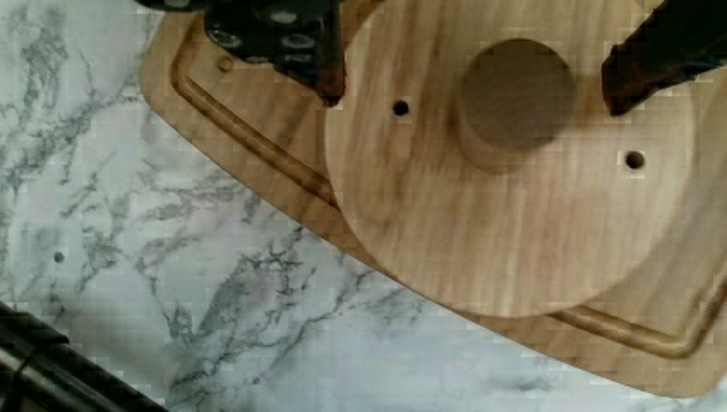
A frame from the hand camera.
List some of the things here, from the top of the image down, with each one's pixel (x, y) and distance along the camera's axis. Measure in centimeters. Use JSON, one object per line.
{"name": "round wooden lid", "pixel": [475, 150], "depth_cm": 17.0}
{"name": "wooden cutting board", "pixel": [664, 330], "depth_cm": 22.2}

